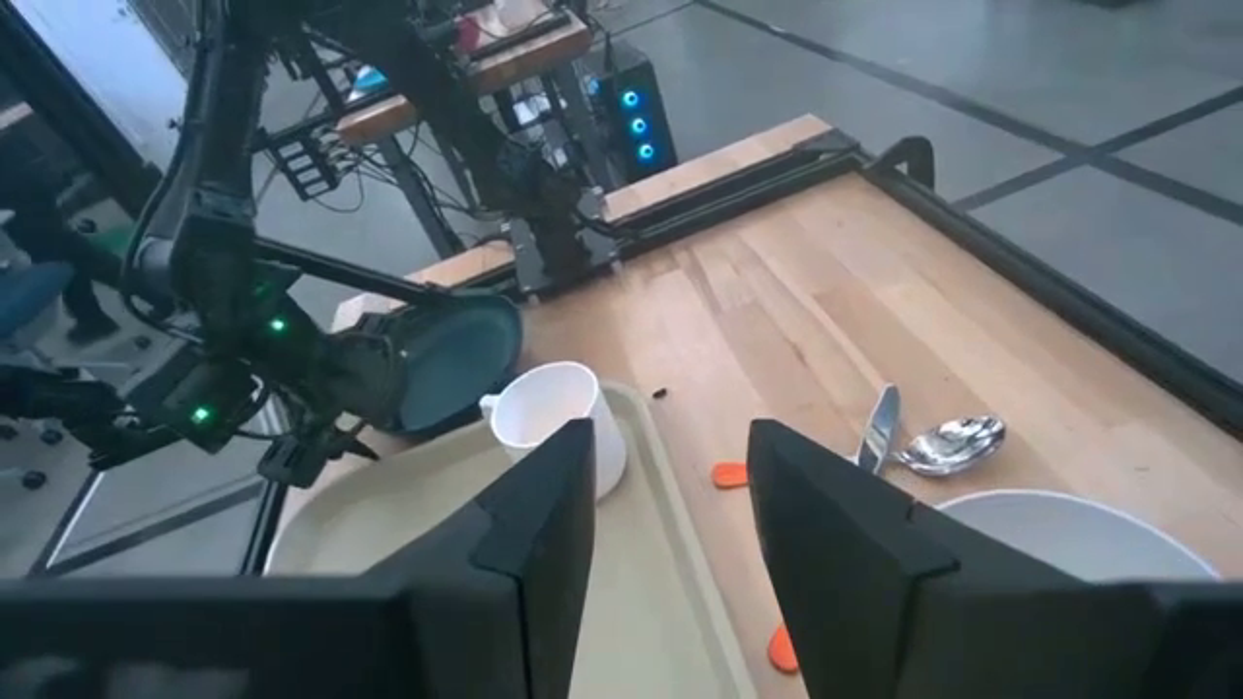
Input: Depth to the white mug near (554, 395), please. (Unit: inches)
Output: It's about 19.7 inches away.
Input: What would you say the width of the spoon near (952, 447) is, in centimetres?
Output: Maybe 3.3 centimetres.
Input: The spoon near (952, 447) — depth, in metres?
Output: Estimated at 0.420 metres.
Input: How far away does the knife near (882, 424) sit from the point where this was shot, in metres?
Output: Estimated at 0.465 metres.
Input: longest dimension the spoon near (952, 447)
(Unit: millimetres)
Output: About 64 millimetres.
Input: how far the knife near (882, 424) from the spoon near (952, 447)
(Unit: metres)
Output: They're about 0.055 metres apart.
